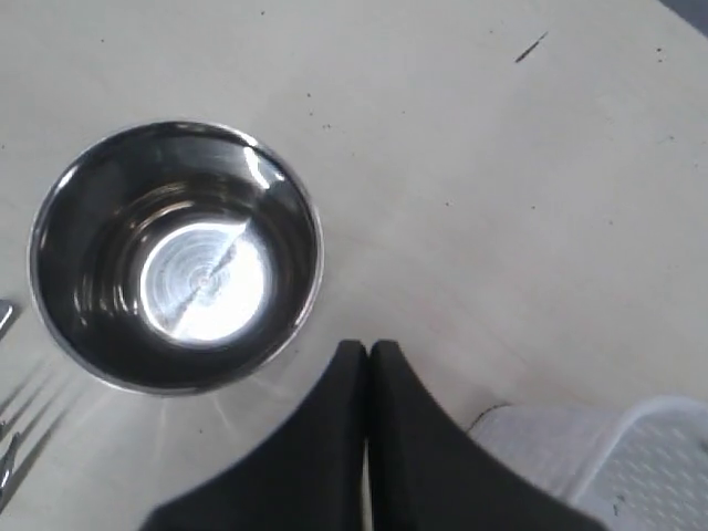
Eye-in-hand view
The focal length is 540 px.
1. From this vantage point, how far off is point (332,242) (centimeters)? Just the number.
21.9
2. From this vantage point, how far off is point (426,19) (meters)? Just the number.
0.247
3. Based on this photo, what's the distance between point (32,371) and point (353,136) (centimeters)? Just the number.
14.7
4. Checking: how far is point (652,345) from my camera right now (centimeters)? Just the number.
23.5
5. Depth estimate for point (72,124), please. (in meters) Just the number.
0.209
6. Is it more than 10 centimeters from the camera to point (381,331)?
yes
